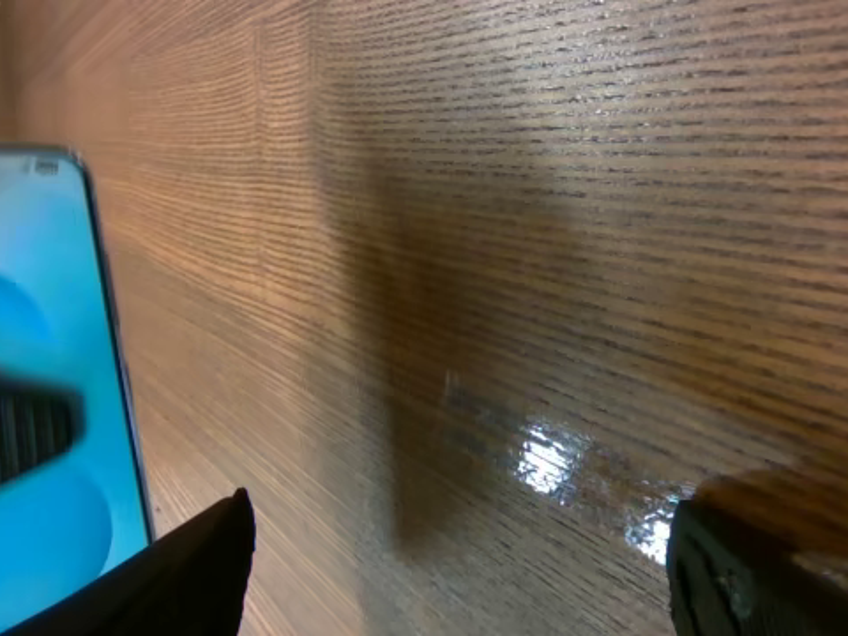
Q: Is the phone at (27, 513) beyond where the jaws end up after a 73 millimeters advance along their pointing direction?
A: No.
Q: For the phone at (27, 513), what's the left/right correction for the gripper?
A: Left: 102 millimeters.
